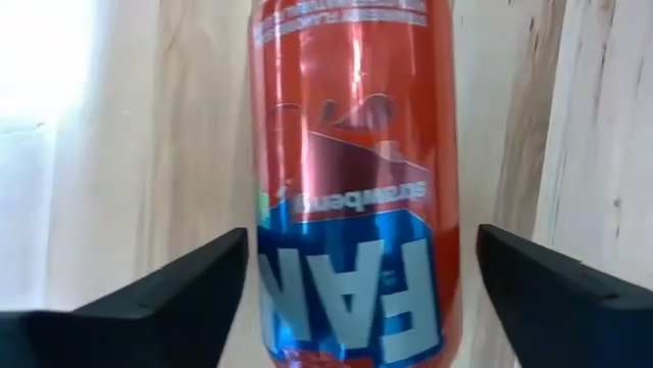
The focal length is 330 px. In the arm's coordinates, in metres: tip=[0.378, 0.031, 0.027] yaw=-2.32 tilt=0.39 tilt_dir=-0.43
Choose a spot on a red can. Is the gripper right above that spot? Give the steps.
Red can: pixel (351, 184)
Going straight down, the gripper lands at: (359, 244)
Error right in the image: about -0.001 m
Error up in the image: about 0.018 m
Image right, in the arm's axes = (cos(yaw), sin(yaw)) = (cos(-2.32), sin(-2.32)) = (-0.681, -0.732)
Image up, in the arm's axes = (-sin(yaw), cos(yaw)) = (0.732, -0.681)
Move = error right * image right + error up * image up = -0.001 * (-0.681, -0.732) + 0.018 * (0.732, -0.681) = (0.014, -0.012) m
Goal = tip + move = (0.378, 0.031) + (0.014, -0.012) = (0.392, 0.019) m
Length of the move = sqrt(0.014^2 + (-0.012)^2) = 0.018 m
Lined up (within 0.02 m)? 0.018 < 0.02, so yes
